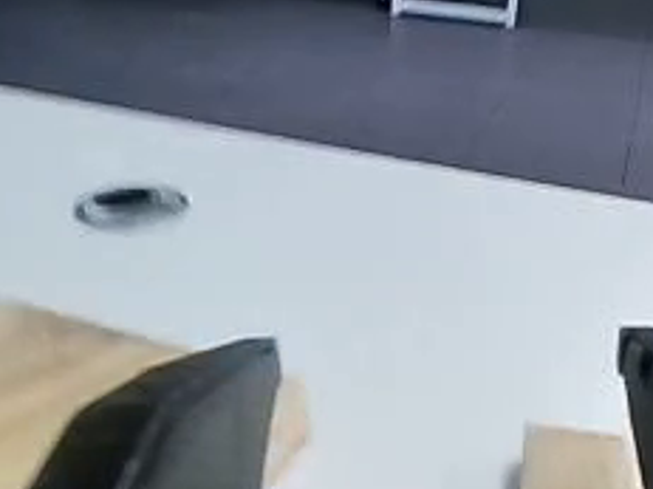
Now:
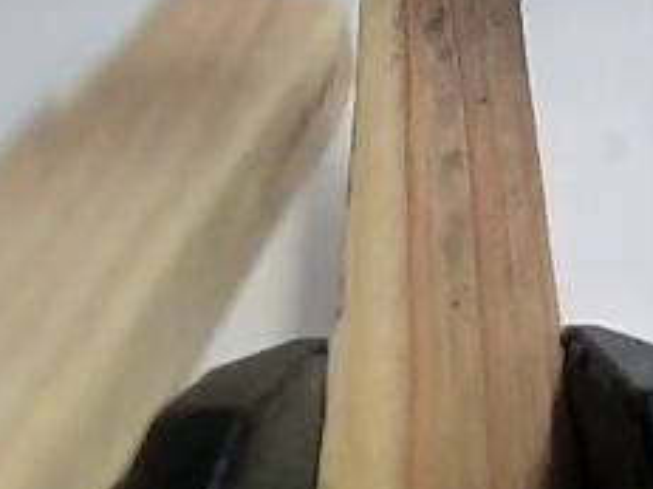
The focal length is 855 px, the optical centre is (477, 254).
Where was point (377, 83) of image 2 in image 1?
out of view
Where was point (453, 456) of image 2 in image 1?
out of view
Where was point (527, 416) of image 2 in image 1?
out of view
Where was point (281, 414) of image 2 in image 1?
on the gripper
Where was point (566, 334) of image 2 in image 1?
out of view
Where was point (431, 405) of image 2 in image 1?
out of view
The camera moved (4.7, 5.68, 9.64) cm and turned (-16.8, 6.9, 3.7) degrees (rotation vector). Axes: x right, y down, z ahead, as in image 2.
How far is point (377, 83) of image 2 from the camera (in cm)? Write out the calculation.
Same point in image 1: out of view, so can't triangulate
Depth ≈ 12.9 cm
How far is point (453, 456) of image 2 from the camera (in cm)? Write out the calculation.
Same point in image 1: out of view, so can't triangulate
Depth ≈ 8.7 cm
